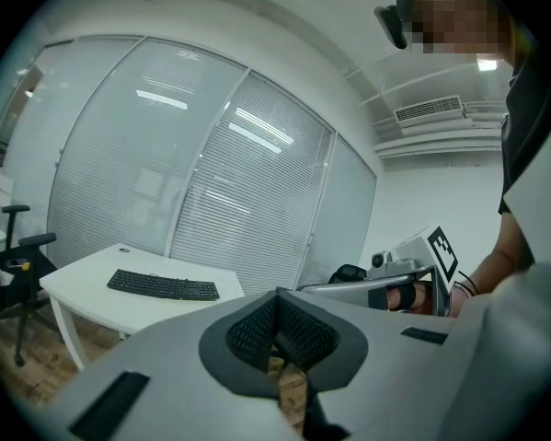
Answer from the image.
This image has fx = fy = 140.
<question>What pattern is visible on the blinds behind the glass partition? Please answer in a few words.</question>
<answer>Narrow horizontal stripes</answer>
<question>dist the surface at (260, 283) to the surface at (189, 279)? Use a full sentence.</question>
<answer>The segment joining the surface at (260, 283) and the surface at (189, 279) has a length of 57 cm.</answer>
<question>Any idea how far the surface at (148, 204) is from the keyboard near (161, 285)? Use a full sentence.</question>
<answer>The straight-line distance between the surface at (148, 204) and the keyboard near (161, 285) is 51 cm.</answer>
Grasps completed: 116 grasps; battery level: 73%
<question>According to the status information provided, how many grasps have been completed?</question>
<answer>A total of 116 grasps have been completed.</answer>
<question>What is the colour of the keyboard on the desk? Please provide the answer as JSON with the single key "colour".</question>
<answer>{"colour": "black"}</answer>
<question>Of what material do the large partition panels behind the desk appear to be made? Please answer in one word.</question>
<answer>Glass</answer>
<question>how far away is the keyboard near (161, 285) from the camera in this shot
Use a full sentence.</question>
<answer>The distance between the lens and the keyboard near (161, 285) is 42 cm.</answer>
